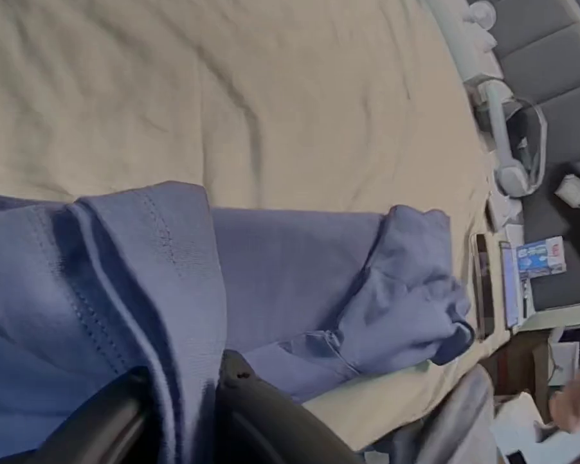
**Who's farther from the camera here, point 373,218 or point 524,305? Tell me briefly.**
Point 524,305, I'd say.

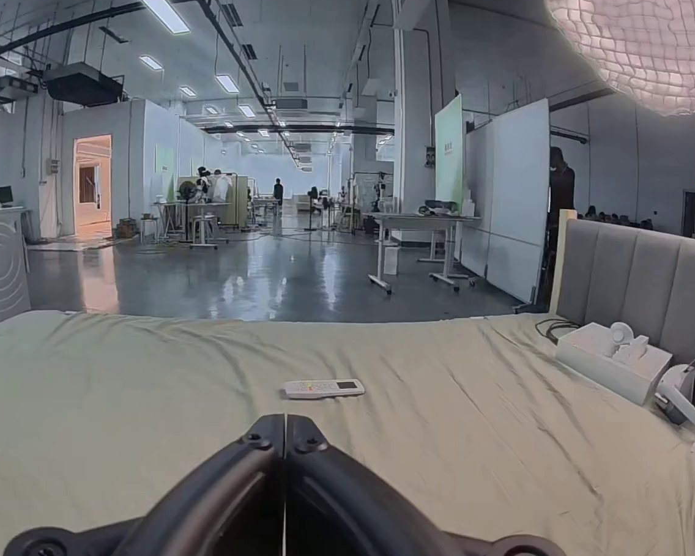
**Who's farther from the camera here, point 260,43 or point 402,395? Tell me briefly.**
Point 260,43, I'd say.

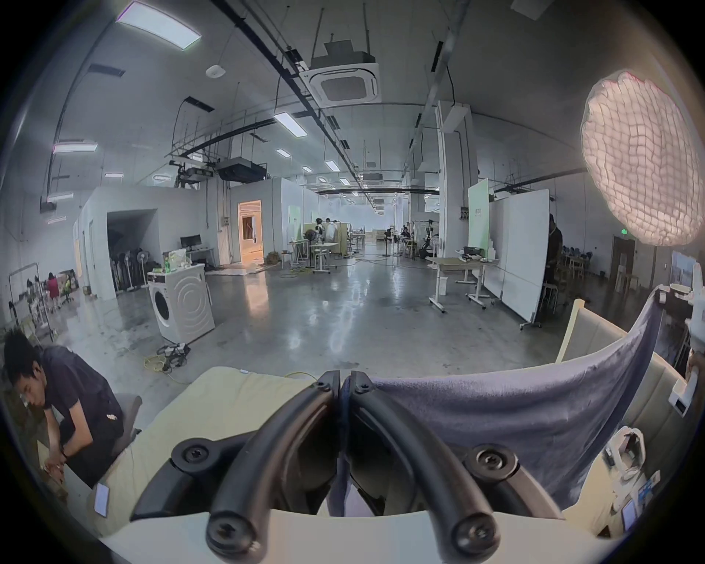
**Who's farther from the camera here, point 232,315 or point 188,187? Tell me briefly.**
Point 188,187, I'd say.

